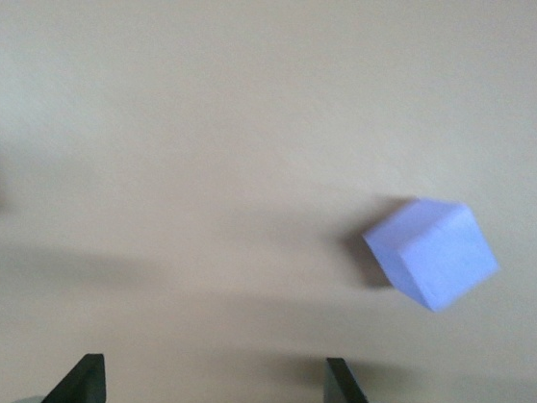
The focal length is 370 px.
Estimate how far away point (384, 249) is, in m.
0.299
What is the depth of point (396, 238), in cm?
29.1
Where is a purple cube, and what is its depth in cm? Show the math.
Location: (433, 254)
Edge pixels: (403, 206), (463, 294)
Size in pixels = √((463 - 403)² + (294 - 206)²) = 107 px
Actual size ≈ 8.5 cm
Distance from the camera = focal length × actual size / size in pixels = 370 × 8.5 / 107 = 29.4 cm
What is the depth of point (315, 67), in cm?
29.9
